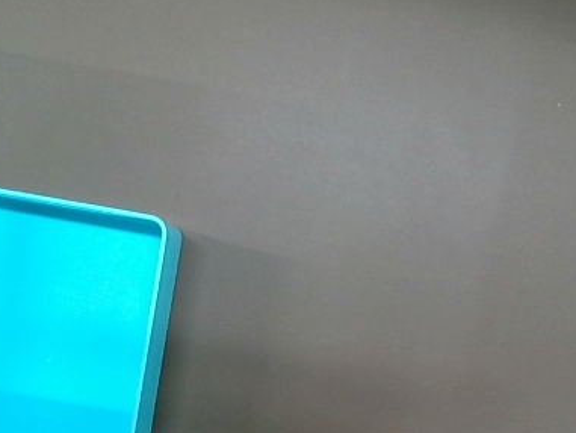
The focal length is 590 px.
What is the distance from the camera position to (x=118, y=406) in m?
0.595

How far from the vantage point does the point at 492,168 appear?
1.923ft

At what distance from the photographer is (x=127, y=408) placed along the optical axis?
0.594 m

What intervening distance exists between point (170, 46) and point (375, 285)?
31.5cm

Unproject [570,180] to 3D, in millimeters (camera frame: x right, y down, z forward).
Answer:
(287, -36, 582)

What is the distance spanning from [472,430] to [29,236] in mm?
493

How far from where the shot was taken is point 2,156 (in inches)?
23.94

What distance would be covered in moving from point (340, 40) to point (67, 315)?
39.1 centimetres

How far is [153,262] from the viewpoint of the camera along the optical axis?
1.961ft

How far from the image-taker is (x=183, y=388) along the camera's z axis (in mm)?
593

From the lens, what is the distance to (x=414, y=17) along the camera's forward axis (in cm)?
59.4

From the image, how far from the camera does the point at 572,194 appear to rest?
58.2 cm

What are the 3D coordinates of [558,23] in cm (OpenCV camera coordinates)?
(27.2, -19.3, 58.8)

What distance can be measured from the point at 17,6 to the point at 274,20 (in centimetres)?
25.6

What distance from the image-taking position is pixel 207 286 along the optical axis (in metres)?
0.595

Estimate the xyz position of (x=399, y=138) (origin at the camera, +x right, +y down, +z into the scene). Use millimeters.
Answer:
(113, -77, 591)

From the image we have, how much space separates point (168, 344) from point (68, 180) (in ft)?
0.631

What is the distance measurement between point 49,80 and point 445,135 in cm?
40.0
